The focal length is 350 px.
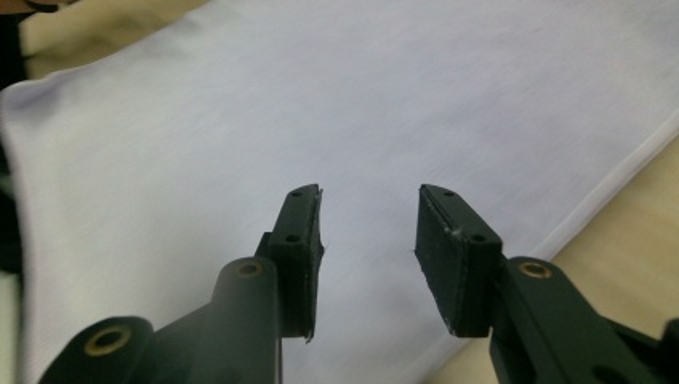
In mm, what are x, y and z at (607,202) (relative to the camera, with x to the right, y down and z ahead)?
(120, 5, 154)

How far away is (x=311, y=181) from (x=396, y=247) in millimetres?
62

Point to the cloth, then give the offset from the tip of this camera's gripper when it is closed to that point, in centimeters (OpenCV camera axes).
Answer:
(321,104), offset (-2.1, -6.4, 11.7)

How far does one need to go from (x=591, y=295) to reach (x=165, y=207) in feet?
0.728

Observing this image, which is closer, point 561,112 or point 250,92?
point 561,112

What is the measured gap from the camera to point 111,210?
0.222 metres

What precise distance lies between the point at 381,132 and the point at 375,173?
30 mm

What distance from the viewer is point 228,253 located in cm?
18.3

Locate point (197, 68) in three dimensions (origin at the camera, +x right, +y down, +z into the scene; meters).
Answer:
(-0.118, -0.104, 0.291)

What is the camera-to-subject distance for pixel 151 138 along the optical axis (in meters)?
0.252

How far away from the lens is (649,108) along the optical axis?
176mm

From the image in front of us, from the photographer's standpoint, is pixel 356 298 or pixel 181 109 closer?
pixel 356 298

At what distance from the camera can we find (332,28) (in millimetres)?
277

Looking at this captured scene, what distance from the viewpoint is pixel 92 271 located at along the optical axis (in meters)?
0.200

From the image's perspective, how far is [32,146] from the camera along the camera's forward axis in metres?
0.282

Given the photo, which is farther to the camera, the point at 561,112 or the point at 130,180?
the point at 130,180

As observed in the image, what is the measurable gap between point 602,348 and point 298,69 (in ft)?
0.804

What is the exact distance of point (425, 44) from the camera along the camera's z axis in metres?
0.240
